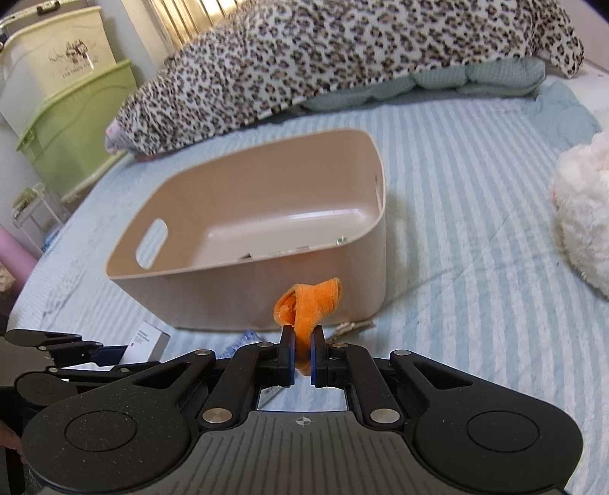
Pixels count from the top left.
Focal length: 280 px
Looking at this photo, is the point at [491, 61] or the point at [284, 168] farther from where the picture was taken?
the point at [491, 61]
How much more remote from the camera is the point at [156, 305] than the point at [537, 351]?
roughly 0.094 metres
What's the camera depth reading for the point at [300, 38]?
roughly 0.492 metres
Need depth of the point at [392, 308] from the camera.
roughly 0.257 metres
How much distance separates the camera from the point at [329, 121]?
roughly 0.594 metres
